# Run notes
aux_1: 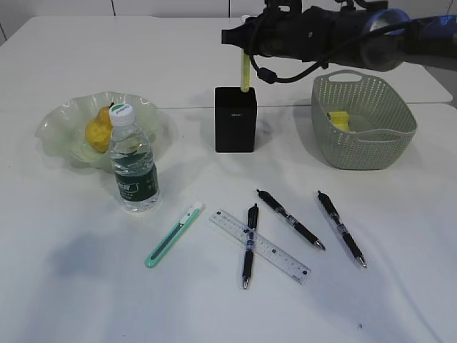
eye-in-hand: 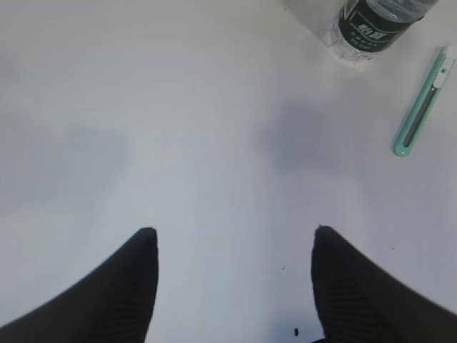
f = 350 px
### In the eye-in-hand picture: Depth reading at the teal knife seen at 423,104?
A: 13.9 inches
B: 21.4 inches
A

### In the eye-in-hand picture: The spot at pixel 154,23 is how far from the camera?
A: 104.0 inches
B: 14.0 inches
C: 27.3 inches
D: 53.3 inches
B

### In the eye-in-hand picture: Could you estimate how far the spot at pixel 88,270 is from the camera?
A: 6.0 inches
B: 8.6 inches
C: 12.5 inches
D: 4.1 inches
C

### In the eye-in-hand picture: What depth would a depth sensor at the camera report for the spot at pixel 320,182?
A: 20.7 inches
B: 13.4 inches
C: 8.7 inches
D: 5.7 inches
B

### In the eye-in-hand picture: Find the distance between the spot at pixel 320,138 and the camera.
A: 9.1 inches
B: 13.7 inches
B

